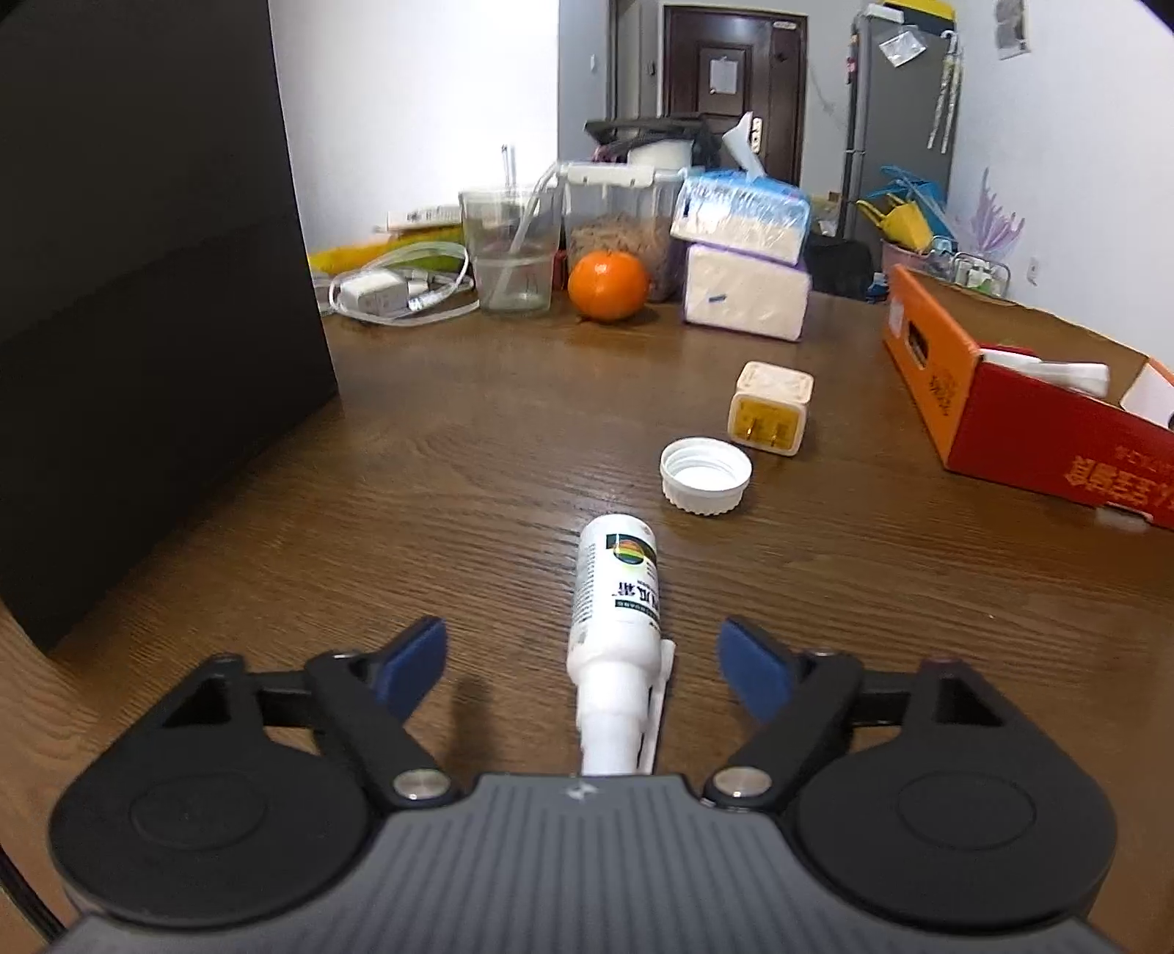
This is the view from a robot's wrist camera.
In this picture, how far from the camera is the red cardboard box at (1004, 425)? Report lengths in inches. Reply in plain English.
The camera is separated from the red cardboard box at (1004, 425) by 9.2 inches.
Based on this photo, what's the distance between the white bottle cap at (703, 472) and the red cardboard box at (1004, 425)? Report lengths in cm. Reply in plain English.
The white bottle cap at (703, 472) and the red cardboard box at (1004, 425) are 17.9 centimetres apart.
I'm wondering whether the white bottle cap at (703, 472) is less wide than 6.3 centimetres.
Yes.
